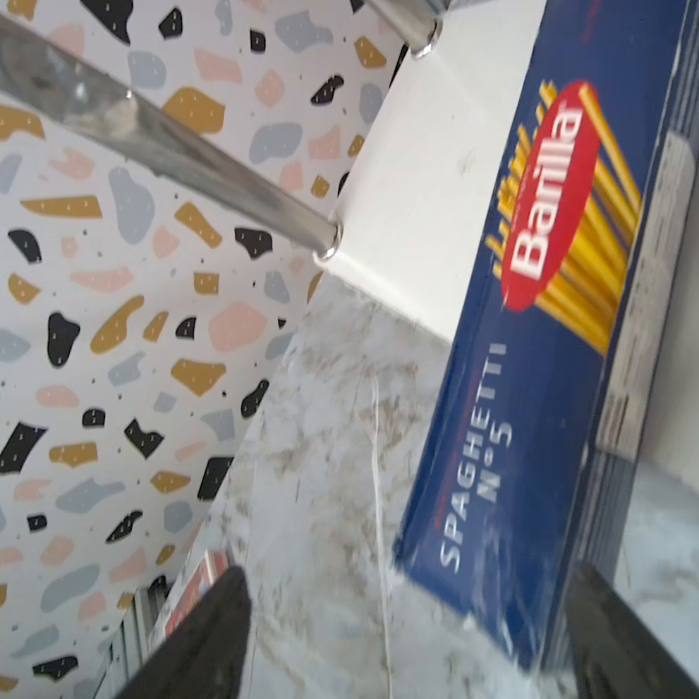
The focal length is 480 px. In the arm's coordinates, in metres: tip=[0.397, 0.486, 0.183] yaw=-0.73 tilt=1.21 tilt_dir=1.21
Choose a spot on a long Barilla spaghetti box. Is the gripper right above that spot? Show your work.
Long Barilla spaghetti box: at (518, 502)
Going straight down, the gripper lands at: (548, 604)
Offset right in the picture ≈ -0.001 m
Offset up in the picture ≈ 0.024 m
Picture right, in the arm's axes = (cos(yaw), sin(yaw)) = (cos(-0.73), sin(-0.73)) = (0.745, -0.667)
Picture up, in the arm's axes = (-sin(yaw), cos(yaw)) = (0.667, 0.745)
Move = offset right · picture right + offset up · picture up = -0.001 · (0.745, -0.667) + 0.024 · (0.667, 0.745) = (0.015, 0.019) m
Goal = tip + move = (0.397, 0.486) + (0.015, 0.019) = (0.412, 0.505) m
Length of the move = √(0.015² + 0.019²) = 0.024 m
Lined up (within 0.02 m)? 0.024 ≥ 0.02, so no
